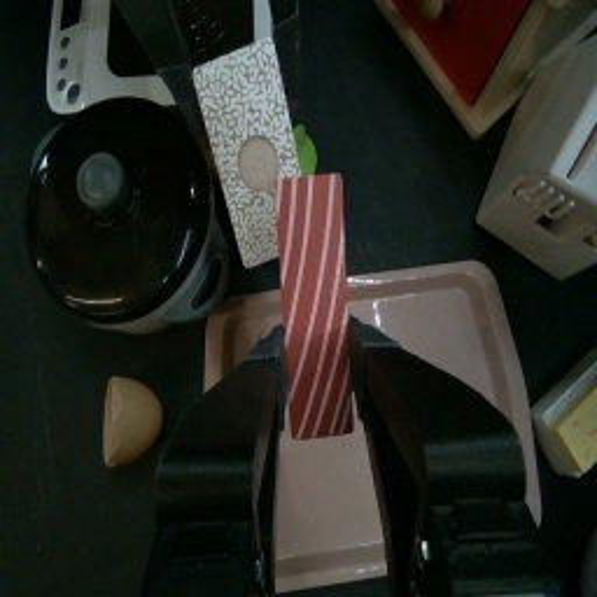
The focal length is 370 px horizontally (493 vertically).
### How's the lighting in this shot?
Quite dim

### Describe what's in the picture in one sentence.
A gripper holds a red block with white stripes above a pink tray on a dark surface, with a black-lidded pot, a speckled block, a white toaster-like object and other items around it.

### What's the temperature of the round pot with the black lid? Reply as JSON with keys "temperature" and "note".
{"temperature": null, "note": "can't tell the temperature from a photo"}

### Tell me which of pixel column 45, row 441 and pixel column 441, row 171 is more distant from the lens. Use a full sentence.
From the camera's viewpoint, the farther of pixel column 45, row 441 and pixel column 441, row 171 is pixel column 441, row 171.

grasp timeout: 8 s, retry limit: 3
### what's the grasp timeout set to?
8 s

